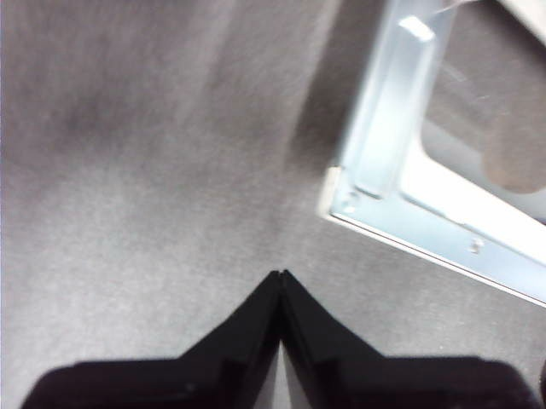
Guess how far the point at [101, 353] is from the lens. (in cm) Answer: About 16.3cm.
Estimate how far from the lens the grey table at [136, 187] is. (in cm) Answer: It's about 16.3cm away.
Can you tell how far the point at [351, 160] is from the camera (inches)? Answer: Depth: 5.7in.
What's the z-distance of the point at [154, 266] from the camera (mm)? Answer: It's roughly 169mm from the lens.
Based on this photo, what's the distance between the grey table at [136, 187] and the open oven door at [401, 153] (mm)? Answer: Around 110mm.
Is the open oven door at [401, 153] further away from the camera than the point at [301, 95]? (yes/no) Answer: no
